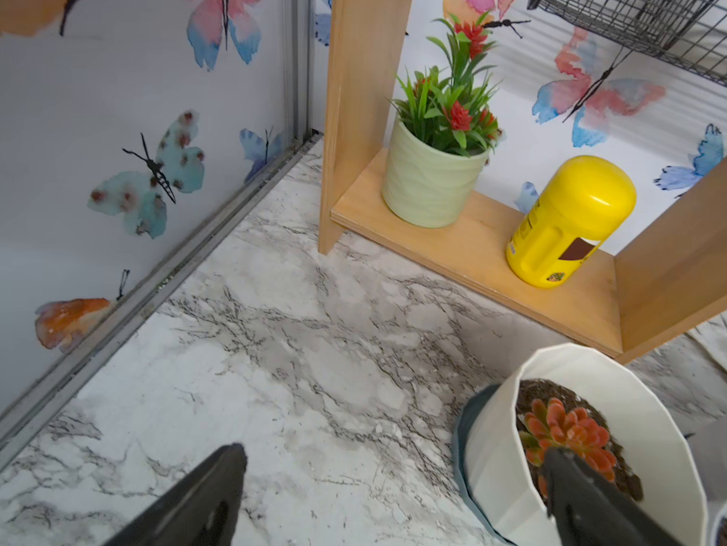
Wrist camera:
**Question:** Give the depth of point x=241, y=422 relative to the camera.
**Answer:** Point x=241, y=422 appears at a camera distance of 288 mm.

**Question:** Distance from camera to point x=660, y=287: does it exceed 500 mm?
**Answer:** no

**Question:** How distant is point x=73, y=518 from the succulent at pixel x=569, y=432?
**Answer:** As the crow flies, the succulent at pixel x=569, y=432 to point x=73, y=518 is 355 mm.

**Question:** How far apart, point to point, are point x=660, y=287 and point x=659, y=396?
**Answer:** The vector from point x=660, y=287 to point x=659, y=396 has a length of 172 mm.

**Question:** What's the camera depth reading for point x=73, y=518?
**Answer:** The camera is separated from point x=73, y=518 by 239 mm.

